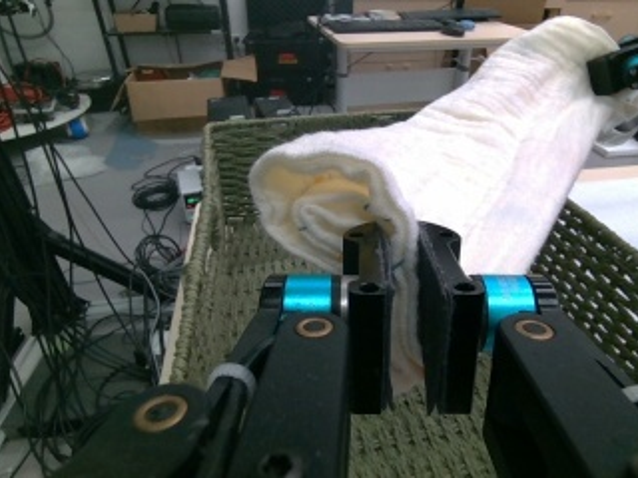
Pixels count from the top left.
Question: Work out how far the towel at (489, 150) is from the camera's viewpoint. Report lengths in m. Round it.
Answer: 0.20 m.

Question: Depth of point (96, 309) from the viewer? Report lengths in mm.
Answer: 1353 mm.

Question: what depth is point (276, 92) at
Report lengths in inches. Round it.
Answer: 113 in.

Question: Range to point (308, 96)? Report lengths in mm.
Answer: 2880 mm.

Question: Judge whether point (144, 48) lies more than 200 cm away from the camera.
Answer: Yep.

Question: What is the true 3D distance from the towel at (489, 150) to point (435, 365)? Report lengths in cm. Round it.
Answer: 15 cm.

